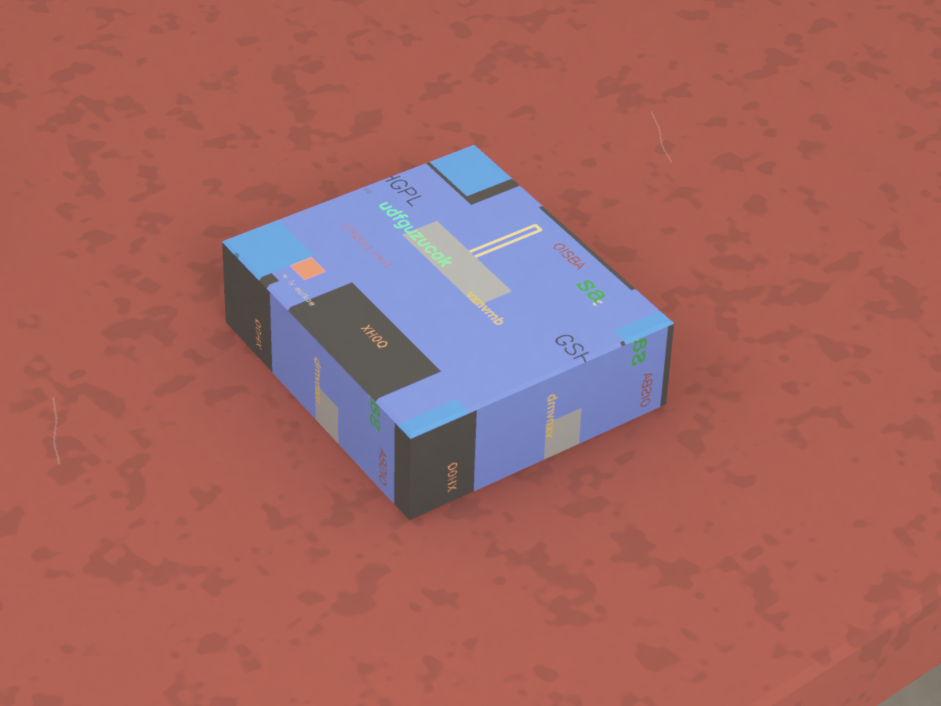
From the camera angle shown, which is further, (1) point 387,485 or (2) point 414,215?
(2) point 414,215

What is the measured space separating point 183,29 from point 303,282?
15.6cm

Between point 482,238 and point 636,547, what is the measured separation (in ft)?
0.30

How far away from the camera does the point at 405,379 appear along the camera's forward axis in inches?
23.80

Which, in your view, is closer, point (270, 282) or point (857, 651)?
point (857, 651)

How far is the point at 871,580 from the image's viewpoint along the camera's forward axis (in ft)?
1.96

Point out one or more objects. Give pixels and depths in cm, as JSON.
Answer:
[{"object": "box", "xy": [445, 328], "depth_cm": 61.9}]

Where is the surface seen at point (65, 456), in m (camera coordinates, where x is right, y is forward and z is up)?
(-0.096, 0.622, -0.025)

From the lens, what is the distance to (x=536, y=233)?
0.65m

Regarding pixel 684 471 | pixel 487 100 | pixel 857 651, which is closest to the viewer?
pixel 857 651

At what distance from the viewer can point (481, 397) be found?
60.0cm

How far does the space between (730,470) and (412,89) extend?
17.2cm

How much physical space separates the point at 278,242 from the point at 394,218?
0.03 meters

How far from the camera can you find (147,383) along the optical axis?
0.64m

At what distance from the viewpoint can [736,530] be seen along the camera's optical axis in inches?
23.96

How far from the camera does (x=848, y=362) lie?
2.148 ft

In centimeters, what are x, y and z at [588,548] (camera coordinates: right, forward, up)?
(2.7, 60.3, -4.5)

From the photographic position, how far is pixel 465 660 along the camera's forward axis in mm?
576
